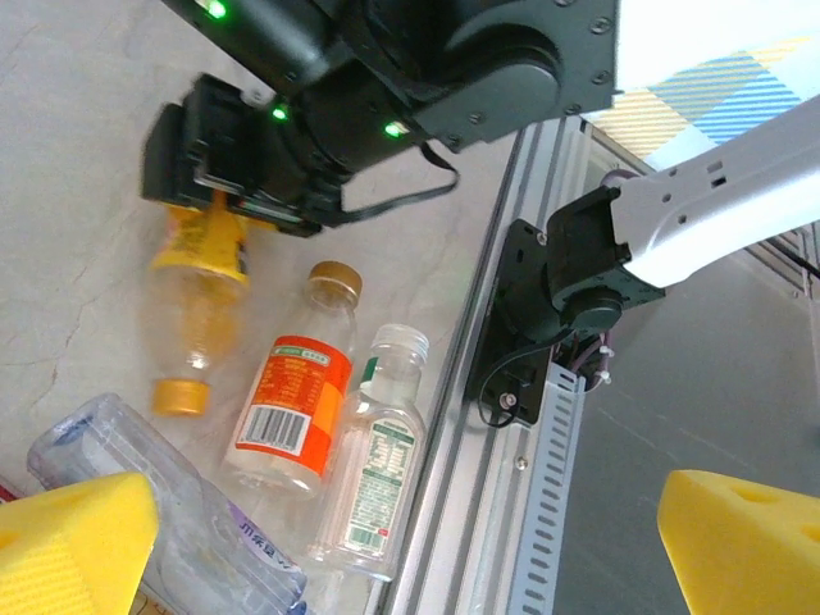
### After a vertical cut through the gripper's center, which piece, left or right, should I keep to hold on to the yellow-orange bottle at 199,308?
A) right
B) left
B

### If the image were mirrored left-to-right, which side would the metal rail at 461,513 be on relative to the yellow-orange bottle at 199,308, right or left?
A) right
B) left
B

